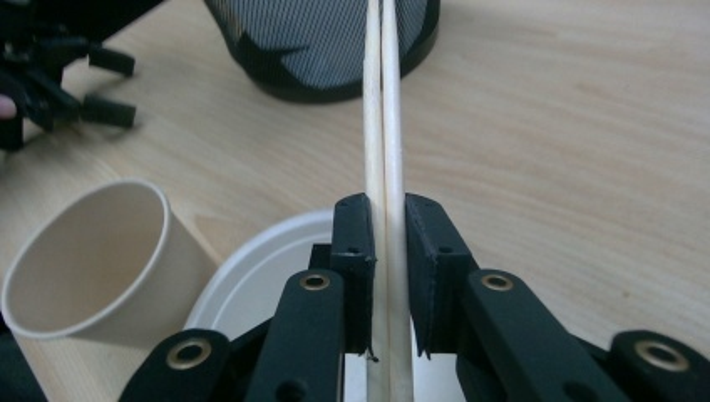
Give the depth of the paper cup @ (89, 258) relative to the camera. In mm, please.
I'd say 186 millimetres.
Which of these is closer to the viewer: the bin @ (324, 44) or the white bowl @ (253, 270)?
I'd say the white bowl.
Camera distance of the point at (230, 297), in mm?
Looks like 181 millimetres.
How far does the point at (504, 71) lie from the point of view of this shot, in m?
The depth is 0.283 metres.
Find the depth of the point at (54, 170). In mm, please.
337 millimetres or so.
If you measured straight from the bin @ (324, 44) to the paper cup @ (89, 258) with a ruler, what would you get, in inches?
Around 7.7 inches.
